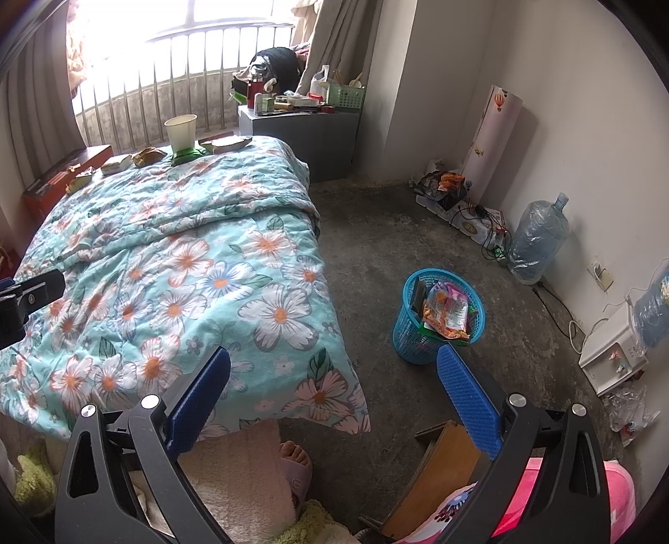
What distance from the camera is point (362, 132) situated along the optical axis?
133.2 centimetres

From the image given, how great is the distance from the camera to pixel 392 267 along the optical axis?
1009 millimetres

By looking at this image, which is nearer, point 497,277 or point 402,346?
point 402,346

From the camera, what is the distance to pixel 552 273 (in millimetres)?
1048

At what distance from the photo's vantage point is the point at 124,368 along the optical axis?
182 millimetres

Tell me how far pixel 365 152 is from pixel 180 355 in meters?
1.47

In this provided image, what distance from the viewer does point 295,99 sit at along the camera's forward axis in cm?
104.6

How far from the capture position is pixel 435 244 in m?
1.15

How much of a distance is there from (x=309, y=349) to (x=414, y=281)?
52.7cm

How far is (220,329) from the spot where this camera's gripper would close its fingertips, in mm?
137

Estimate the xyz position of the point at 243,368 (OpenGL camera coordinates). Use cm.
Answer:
(-7.7, -8.1, -20.9)

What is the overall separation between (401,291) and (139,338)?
86.1 cm

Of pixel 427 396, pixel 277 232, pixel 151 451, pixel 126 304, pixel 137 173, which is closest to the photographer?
pixel 151 451

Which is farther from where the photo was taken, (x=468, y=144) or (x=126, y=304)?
(x=468, y=144)

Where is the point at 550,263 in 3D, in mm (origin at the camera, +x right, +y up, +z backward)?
(1216, 73, -1049)

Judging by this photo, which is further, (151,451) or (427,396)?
(427,396)

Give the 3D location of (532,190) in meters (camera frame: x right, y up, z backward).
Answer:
(1.121, 0.481, -1.051)

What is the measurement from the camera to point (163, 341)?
0.678 feet

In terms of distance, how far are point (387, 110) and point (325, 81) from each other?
35.4 centimetres

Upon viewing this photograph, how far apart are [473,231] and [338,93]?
3.279ft

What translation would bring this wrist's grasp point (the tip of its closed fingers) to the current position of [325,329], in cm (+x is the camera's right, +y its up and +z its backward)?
(-0.7, -1.4, -11.6)

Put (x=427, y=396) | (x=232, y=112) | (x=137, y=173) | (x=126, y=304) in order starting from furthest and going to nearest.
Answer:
(x=232, y=112) > (x=427, y=396) > (x=137, y=173) > (x=126, y=304)

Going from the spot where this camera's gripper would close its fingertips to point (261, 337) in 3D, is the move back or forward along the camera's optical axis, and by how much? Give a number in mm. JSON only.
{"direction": "forward", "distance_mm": 94}

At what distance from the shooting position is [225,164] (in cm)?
41.5

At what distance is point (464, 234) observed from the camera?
48.70 inches

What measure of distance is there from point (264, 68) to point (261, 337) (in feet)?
5.33

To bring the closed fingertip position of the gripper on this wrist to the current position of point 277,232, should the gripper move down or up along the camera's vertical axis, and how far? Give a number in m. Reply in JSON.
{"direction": "up", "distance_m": 0.094}
